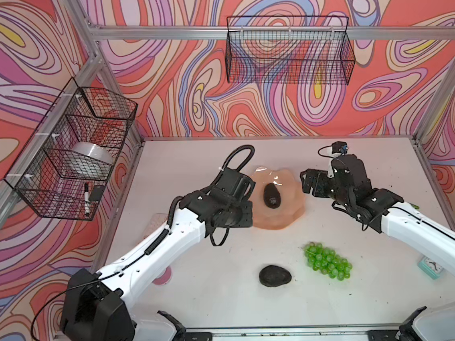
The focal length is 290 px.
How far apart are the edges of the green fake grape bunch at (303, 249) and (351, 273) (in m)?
0.149
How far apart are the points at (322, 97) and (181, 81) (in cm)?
53.2
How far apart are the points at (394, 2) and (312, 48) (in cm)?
27.1
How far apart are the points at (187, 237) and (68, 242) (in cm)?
53.2
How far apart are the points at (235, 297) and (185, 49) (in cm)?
80.3
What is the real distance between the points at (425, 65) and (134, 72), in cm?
102.7
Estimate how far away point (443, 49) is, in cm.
99.4
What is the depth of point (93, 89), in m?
0.834
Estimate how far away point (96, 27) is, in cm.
88.9
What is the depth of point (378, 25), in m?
0.939
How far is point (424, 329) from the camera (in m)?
0.623
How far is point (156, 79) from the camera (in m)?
1.065
